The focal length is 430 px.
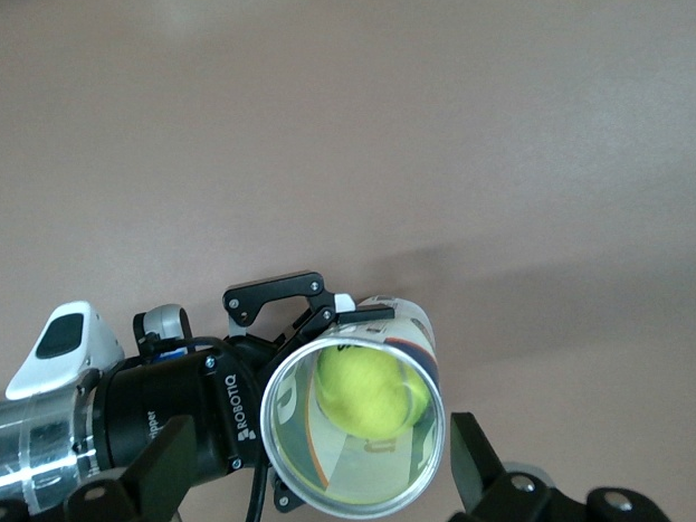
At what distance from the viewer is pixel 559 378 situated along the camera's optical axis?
1.229ft

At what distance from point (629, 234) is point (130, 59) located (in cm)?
48.3

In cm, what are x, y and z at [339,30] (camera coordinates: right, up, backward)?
(-0.8, 20.4, -38.2)

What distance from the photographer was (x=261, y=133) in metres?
0.403

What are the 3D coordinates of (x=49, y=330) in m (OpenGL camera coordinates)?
(-0.164, -0.038, -0.237)

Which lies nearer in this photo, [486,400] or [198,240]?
[486,400]

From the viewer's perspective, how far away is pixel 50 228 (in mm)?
454

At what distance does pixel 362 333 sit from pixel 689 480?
35.3cm

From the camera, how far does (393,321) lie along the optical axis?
9.82 inches

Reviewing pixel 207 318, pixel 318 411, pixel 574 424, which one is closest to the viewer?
pixel 318 411

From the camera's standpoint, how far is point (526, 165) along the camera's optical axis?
14.31 inches

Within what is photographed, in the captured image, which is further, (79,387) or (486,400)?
(486,400)

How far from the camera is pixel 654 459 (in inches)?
14.42

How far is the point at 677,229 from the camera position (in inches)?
13.63

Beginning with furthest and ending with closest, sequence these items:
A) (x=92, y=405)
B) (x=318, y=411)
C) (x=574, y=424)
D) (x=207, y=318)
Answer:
(x=207, y=318)
(x=574, y=424)
(x=318, y=411)
(x=92, y=405)

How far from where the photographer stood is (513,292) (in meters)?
0.375

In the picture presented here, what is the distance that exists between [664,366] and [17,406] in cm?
45.0

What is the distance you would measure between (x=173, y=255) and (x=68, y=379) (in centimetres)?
22.9

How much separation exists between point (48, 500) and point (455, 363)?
0.305m

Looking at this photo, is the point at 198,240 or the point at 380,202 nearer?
the point at 380,202

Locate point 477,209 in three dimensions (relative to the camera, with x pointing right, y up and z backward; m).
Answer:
(0.112, 0.045, -0.374)

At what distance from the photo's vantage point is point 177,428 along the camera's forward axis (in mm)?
137

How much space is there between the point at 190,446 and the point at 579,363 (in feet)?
1.118
